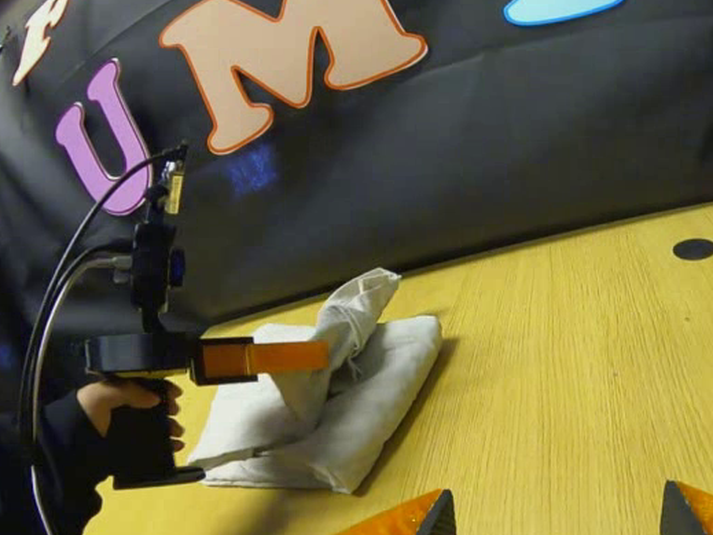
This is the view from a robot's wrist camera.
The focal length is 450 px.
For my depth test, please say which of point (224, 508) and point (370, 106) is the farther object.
point (370, 106)

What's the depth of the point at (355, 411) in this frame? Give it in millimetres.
approx. 410 millimeters

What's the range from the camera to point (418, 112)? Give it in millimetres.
approx. 597 millimeters

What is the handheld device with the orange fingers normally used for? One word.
gripping

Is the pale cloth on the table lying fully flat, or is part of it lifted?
part of it is lifted

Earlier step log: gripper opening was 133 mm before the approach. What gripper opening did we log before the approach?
133 mm

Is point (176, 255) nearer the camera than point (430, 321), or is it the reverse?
point (176, 255)

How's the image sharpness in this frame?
a bit soft and grainy

